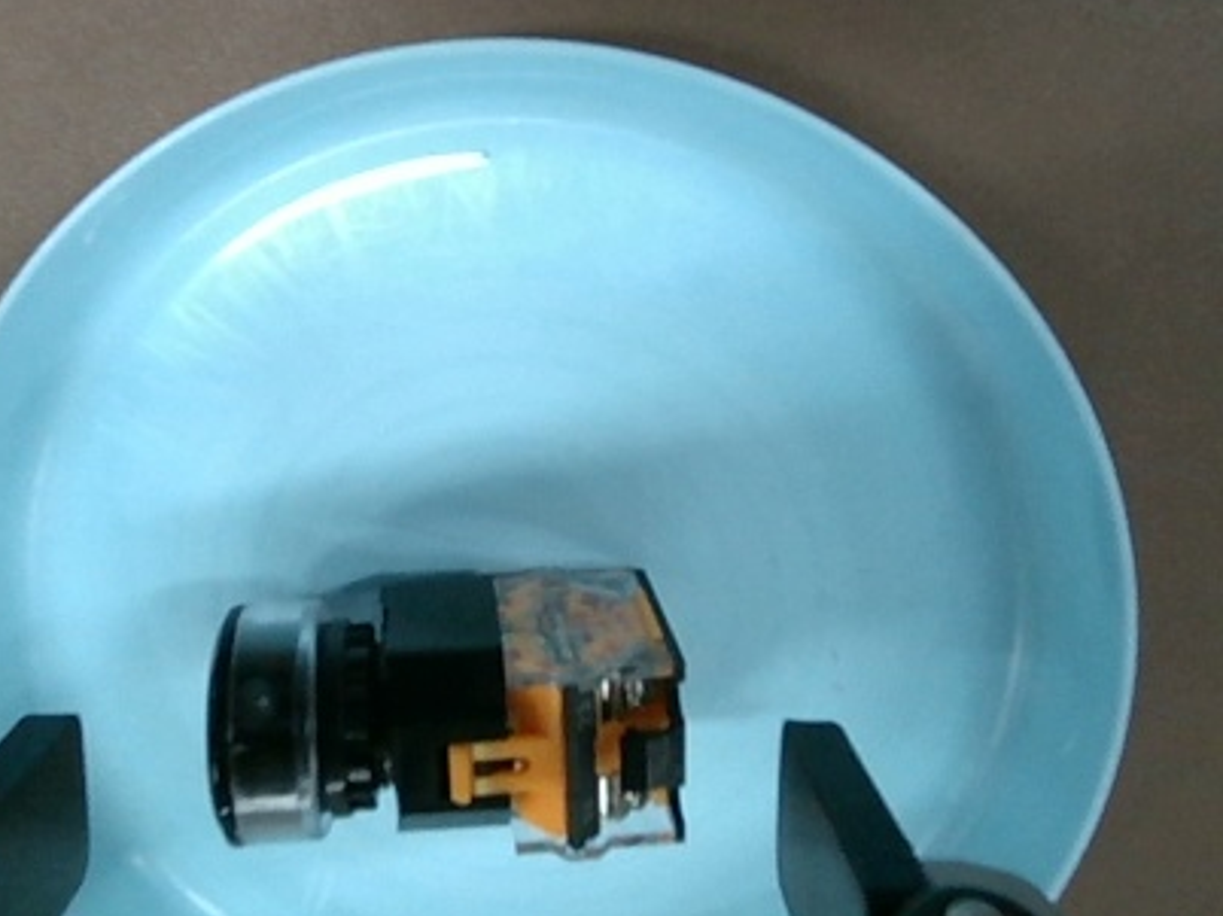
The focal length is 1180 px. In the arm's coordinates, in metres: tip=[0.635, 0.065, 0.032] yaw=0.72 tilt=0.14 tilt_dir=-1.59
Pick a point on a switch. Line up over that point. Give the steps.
Switch: at (448, 704)
Where the gripper would land: (431, 783)
Gap right in the picture ≈ 0.003 m
Gap up in the picture ≈ 0.011 m
Picture right, in the arm's axes = (cos(yaw), sin(yaw)) = (cos(0.72), sin(0.72)) = (0.752, 0.659)
Picture up, in the arm's axes = (-sin(yaw), cos(yaw)) = (-0.659, 0.752)
Move = gap right · picture right + gap up · picture up = 0.003 · (0.752, 0.659) + 0.011 · (-0.659, 0.752) = (-0.005, 0.010) m
Goal = tip + move = (0.635, 0.065) + (-0.005, 0.010) = (0.630, 0.075) m
Distance to move = √((-0.005)² + 0.010²) = 0.011 m
Lined up before moving (within 0.02 m)? 0.011 < 0.02, so yes
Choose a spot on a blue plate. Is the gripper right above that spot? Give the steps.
Blue plate: at (436, 293)
Where the gripper would land: (431, 783)
Gap right in the picture ≈ -0.001 m
Gap up in the picture ≈ 0.065 m
Picture right, in the arm's axes = (cos(yaw), sin(yaw)) = (cos(0.72), sin(0.72)) = (0.752, 0.659)
Picture up, in the arm's axes = (-sin(yaw), cos(yaw)) = (-0.659, 0.752)
Move = gap right · picture right + gap up · picture up = -0.001 · (0.752, 0.659) + 0.065 · (-0.659, 0.752) = (-0.044, 0.048) m
Goal = tip + move = (0.635, 0.065) + (-0.044, 0.048) = (0.591, 0.113) m
Distance to move = √((-0.044)² + 0.048²) = 0.065 m
Lined up (within 0.02 m)? 0.065 ≥ 0.02, so no
